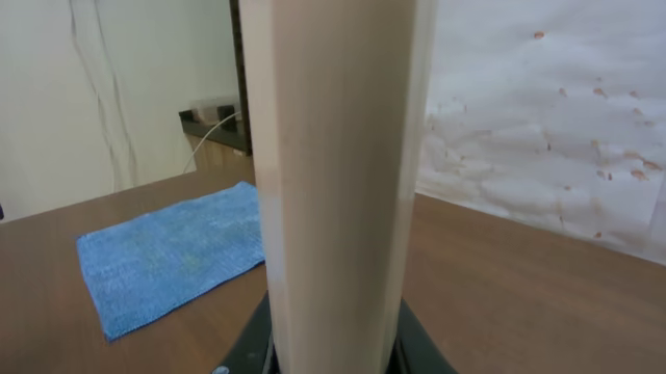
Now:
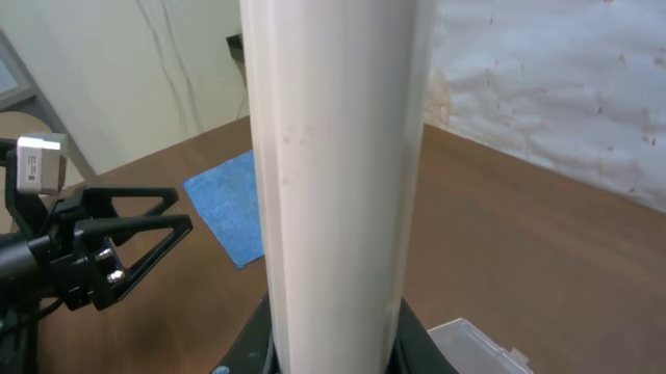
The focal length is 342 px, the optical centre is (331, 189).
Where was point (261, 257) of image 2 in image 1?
[148, 324]
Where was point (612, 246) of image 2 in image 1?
[594, 295]
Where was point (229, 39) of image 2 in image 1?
[181, 114]
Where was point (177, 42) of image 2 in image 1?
[124, 112]
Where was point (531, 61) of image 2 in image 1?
[473, 103]
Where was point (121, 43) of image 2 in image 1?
[59, 107]
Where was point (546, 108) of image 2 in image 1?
[494, 151]
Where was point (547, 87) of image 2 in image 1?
[493, 128]
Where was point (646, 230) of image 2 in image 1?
[626, 276]
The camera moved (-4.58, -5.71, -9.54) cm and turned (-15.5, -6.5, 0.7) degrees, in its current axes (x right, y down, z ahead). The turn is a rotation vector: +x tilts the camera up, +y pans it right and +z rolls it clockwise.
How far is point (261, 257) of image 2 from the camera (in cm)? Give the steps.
Match in image 1: (148, 324)
Lens distortion: small
Without the rotation = (148, 324) rotated by (15.5, 6.5, -0.7) degrees = (206, 223)
Disparity in x = 206 - 261 = -55 px
Pixels from centre = 206 - 331 = -125 px
Depth = (focal length * move right - pixels from centre * move ahead) / disparity = (342 * (-4.58) - (-125) * (-9.54)) / (-55) = (-1566.36 - 1192.5) / (-55) = -2758.86 / (-55) = 50.2 cm
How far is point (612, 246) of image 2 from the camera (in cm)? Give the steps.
Match in image 1: (594, 295)
Lens distortion: small
Without the rotation = (594, 295) rotated by (15.5, 6.5, -0.7) degrees = (648, 201)
Disparity in y = 201 - 246 = -45 px
Pixels from centre = 201 - 189 = 12 px
Depth = (focal length * move down - pixels from centre * move ahead) / disparity = (342 * (-5.71) - 12 * (-9.54)) / (-45) = (-1952.82 - (-114.48)) / (-45) = -1838.34 / (-45) = 40.9 cm
